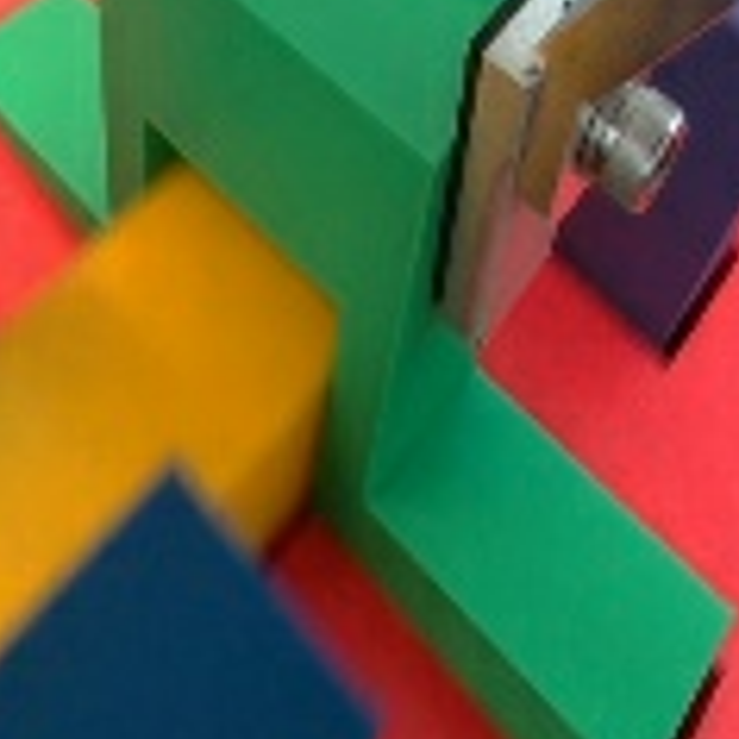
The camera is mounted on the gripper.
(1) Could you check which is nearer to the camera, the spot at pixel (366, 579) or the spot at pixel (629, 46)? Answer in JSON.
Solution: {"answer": "spot at pixel (629, 46)"}
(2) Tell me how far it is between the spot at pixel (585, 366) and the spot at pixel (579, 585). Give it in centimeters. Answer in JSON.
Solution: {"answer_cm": 5}
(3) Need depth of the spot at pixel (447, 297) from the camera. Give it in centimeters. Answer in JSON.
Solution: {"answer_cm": 13}
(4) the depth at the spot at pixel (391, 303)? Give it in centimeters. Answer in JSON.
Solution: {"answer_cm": 12}
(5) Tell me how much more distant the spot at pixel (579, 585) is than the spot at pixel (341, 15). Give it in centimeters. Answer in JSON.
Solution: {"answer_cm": 3}
